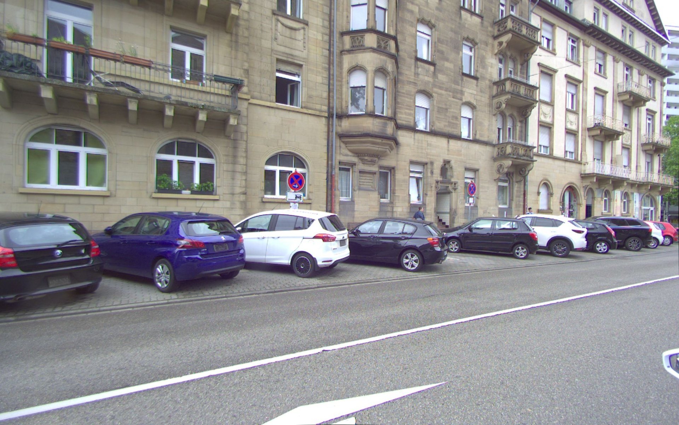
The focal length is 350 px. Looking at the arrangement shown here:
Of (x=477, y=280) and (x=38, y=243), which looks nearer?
(x=38, y=243)

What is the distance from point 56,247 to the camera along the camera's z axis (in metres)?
5.56

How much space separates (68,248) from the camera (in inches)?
222

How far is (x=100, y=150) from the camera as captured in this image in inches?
437

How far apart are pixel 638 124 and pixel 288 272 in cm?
3927

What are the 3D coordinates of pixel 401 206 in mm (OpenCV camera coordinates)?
(3027, -413, 17805)

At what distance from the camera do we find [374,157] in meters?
16.7

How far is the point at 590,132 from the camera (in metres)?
27.8

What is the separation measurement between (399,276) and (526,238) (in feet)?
22.8

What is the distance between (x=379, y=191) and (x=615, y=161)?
24.9 meters

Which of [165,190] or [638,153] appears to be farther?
[638,153]

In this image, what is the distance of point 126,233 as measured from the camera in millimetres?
7240

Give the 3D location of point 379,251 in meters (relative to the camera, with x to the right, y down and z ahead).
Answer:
(1.07, 1.02, 10.11)

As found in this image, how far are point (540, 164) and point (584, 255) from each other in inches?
458

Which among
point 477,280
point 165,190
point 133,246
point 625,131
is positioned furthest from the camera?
point 625,131

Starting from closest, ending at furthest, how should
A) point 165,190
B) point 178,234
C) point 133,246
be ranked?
point 178,234 < point 133,246 < point 165,190

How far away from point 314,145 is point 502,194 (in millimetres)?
14413

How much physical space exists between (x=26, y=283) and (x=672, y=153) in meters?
91.0

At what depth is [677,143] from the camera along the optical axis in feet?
212

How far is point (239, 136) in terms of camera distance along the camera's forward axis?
42.9 ft

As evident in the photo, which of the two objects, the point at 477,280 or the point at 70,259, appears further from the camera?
the point at 477,280

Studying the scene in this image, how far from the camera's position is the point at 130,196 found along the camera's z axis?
11.3 meters

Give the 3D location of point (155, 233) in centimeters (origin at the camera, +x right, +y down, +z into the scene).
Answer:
(-366, 35, 681)
